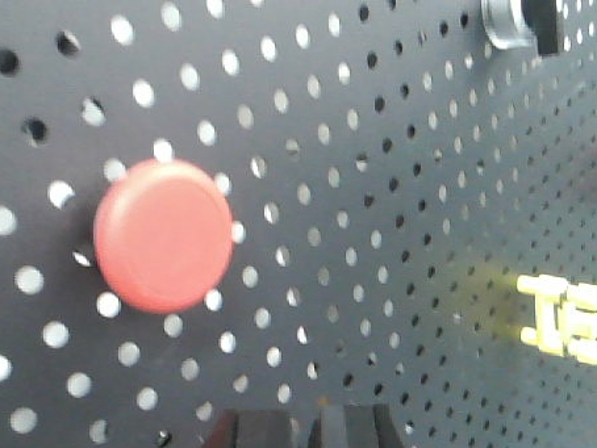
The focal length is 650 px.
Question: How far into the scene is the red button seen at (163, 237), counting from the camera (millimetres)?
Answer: The depth is 170 mm.

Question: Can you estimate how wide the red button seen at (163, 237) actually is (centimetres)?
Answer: Somewhere near 4.0 cm.

